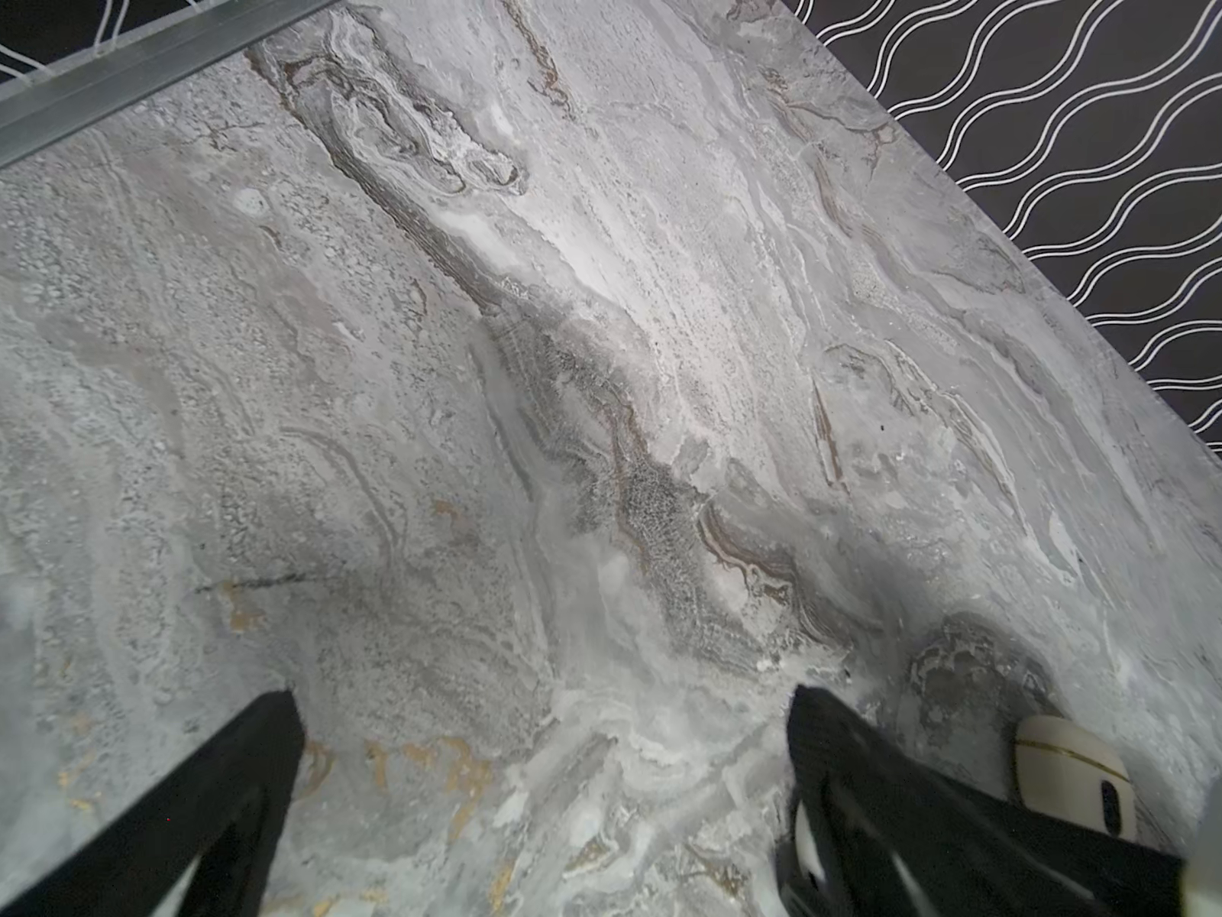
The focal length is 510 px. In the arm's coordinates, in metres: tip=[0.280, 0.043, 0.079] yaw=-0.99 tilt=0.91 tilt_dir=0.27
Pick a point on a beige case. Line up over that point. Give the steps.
Beige case: pixel (1073, 781)
Spot straight below the gripper: (456, 697)
Gap right in the picture ≈ 0.261 m
Gap up in the picture ≈ -0.036 m
Picture right, in the arm's axes = (cos(yaw), sin(yaw)) = (cos(-0.99), sin(-0.99)) = (0.549, -0.836)
Picture up, in the arm's axes = (-sin(yaw), cos(yaw)) = (0.836, 0.549)
Move = gap right · picture right + gap up · picture up = 0.261 · (0.549, -0.836) + (-0.036) · (0.836, 0.549) = (0.113, -0.238) m
New position = tip + move = (0.280, 0.043) + (0.113, -0.238) = (0.393, -0.195) m
Length of the move = √(0.113² + (-0.238)²) = 0.263 m
Lined up already (within 0.02 m)? 0.263 ≥ 0.02, so no
